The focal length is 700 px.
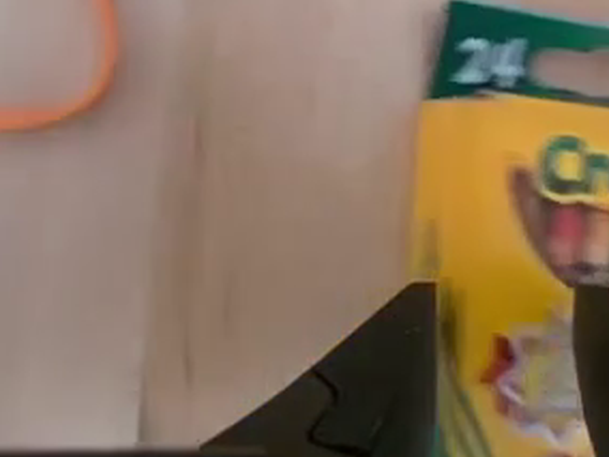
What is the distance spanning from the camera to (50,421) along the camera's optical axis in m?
0.120

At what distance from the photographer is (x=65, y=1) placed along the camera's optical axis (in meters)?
0.111

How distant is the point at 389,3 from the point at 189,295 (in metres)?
0.060

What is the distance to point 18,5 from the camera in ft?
0.361

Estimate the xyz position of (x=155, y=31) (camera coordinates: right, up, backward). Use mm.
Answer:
(-22, 31, -114)

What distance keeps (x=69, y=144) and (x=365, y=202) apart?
0.048 meters

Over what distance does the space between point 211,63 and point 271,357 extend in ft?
0.166

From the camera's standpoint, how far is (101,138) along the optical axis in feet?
0.376

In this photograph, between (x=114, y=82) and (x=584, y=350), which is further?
(x=114, y=82)

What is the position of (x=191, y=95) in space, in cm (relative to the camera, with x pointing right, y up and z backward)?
(-1.7, 2.1, -11.6)

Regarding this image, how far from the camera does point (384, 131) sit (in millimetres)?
122

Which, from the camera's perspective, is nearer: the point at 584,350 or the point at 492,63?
the point at 584,350

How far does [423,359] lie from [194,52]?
62mm

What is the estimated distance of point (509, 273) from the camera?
0.102 meters

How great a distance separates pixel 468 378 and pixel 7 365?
0.070 m

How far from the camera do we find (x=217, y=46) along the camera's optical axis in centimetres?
11.5

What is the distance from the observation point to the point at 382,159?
12.3 centimetres

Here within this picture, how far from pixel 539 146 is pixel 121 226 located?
0.066 meters

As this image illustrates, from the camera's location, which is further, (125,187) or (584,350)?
(125,187)

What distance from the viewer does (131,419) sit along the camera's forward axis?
12.2 centimetres

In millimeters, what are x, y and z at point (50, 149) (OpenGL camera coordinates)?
(-37, 12, -114)
